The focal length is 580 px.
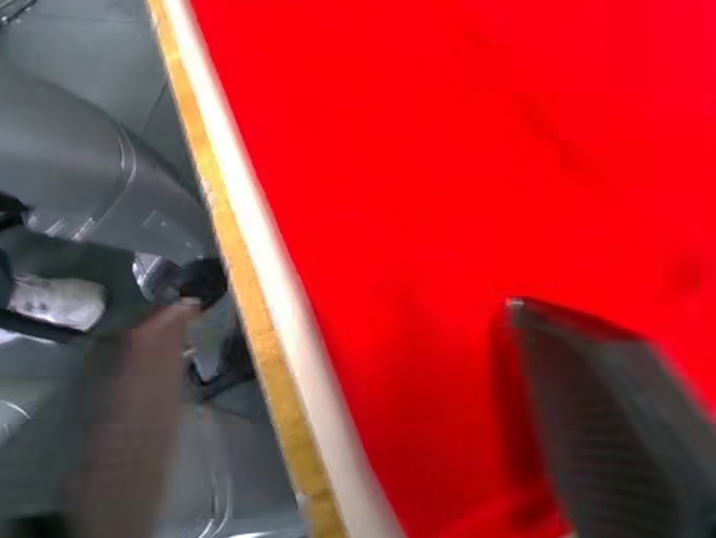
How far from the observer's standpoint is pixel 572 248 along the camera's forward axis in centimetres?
11.4

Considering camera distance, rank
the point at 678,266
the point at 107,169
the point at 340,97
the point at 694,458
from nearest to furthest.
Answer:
1. the point at 694,458
2. the point at 678,266
3. the point at 340,97
4. the point at 107,169

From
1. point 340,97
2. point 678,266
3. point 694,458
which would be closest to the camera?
point 694,458

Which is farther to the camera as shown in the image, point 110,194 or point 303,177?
point 110,194

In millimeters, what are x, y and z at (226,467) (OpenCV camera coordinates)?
(-86, 130, 379)

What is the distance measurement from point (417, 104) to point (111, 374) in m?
0.100

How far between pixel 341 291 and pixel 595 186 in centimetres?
5.5

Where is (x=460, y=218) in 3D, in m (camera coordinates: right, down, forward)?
(0.021, -0.011, 0.123)

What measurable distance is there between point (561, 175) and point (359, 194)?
0.141 feet

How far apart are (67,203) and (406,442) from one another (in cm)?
42.3

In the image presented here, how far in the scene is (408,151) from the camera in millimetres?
136

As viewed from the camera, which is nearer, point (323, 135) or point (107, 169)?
point (323, 135)

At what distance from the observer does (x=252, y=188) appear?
0.448 ft

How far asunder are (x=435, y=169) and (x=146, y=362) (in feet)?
0.254

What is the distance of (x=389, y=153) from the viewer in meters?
0.137

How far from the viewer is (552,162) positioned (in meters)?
0.127

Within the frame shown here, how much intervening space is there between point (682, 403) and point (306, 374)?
0.218 ft

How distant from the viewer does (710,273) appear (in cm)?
10.6

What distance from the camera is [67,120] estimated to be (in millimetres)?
419

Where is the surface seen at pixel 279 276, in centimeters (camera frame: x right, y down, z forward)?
(-1.7, 0.1, 12.5)

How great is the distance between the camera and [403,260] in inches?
4.74

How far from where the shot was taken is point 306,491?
107 millimetres

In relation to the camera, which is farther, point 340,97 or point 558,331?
point 340,97
